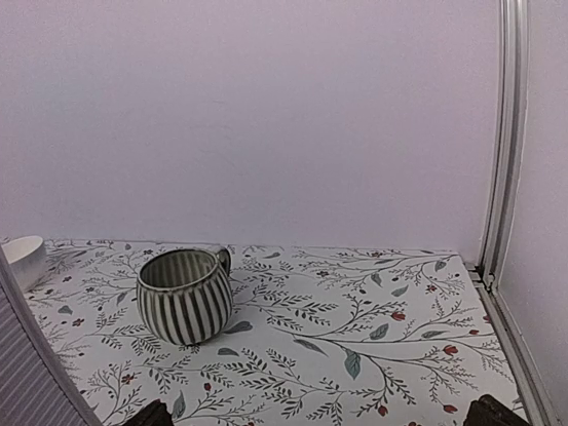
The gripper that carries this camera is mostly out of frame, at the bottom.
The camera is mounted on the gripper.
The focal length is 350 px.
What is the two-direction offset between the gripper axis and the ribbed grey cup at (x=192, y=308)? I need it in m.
Left 0.114 m; down 0.095 m.
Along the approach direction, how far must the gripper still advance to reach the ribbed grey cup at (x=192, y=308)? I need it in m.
Around 0.189 m.
